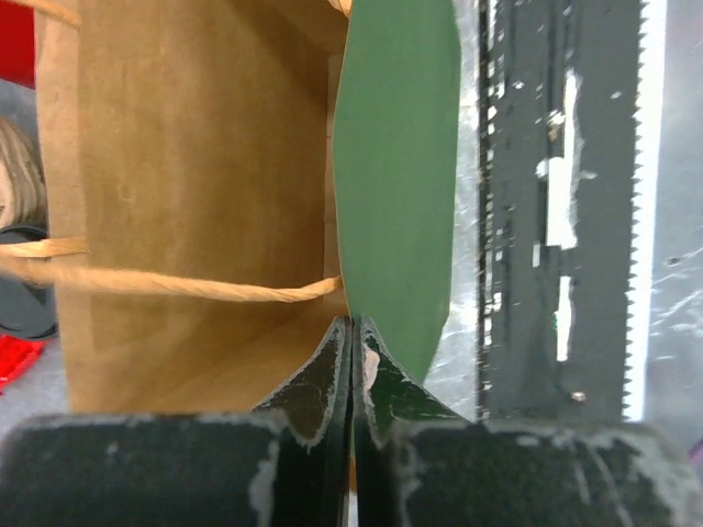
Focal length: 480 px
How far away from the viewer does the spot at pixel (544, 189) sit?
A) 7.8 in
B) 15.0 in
B
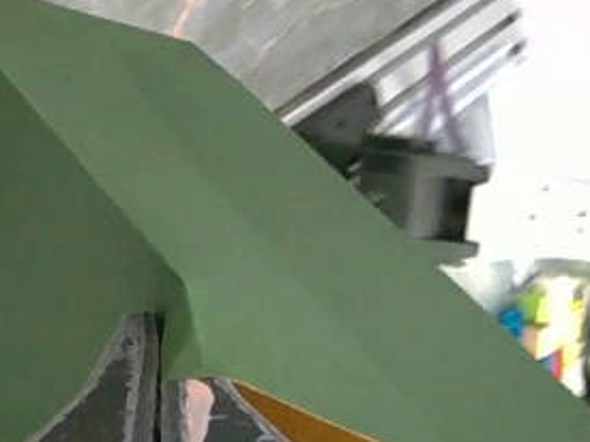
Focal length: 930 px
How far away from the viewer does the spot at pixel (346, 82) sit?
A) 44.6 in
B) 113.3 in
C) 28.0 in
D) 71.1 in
C
